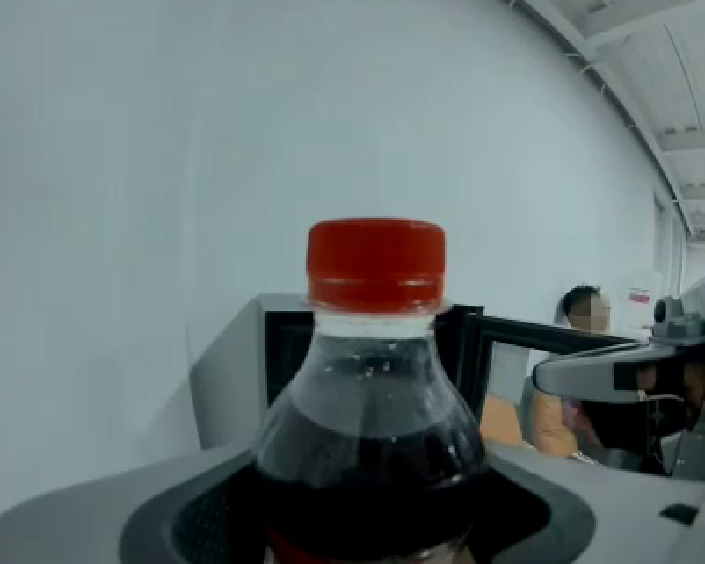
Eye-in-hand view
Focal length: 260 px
Is the surface at (x=558, y=296) further away from the camera than the surface at (x=271, y=271)? Reply YES or NO. YES
I need to know if the surface at (x=211, y=348) is closer than 10 inches to the camera. Reply YES or NO. NO
Is the separation between the surface at (x=197, y=361) and the camera under 10 inches? Reply YES or NO. NO
Depth estimate for the surface at (x=378, y=174), please. 30.6 inches, roughly.
Tell me the distance from the viewpoint to the surface at (x=505, y=376). Around 16.6 inches.
From where this photo was taken, how far away is the surface at (x=366, y=296)? Around 2.9 inches.
How far apart are the surface at (x=378, y=174) and the surface at (x=211, y=348) in real space, point to point? My estimate is 26.7 inches.
